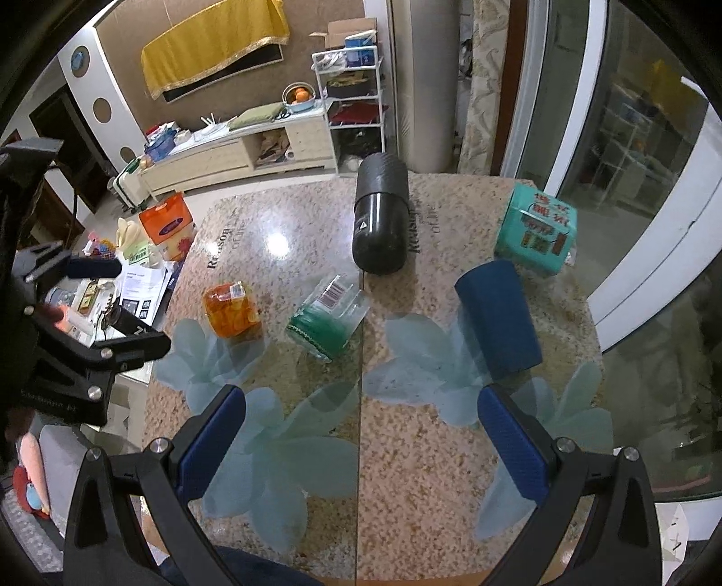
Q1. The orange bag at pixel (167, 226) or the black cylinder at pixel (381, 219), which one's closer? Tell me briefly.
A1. The black cylinder, by the look of it.

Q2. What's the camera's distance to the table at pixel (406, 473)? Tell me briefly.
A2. Looks like 24.7 centimetres.

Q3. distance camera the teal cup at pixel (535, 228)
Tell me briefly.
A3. About 27.3 centimetres.

